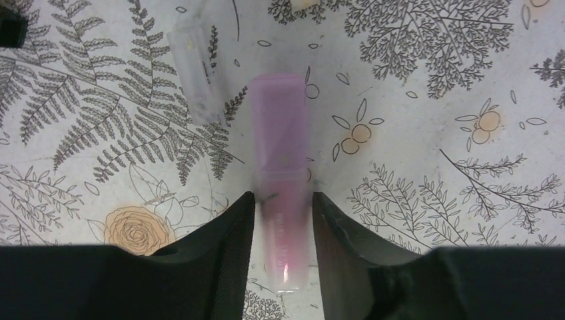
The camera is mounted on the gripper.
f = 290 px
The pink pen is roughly 0.02 metres across.
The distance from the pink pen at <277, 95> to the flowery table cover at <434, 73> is 0.07 metres.
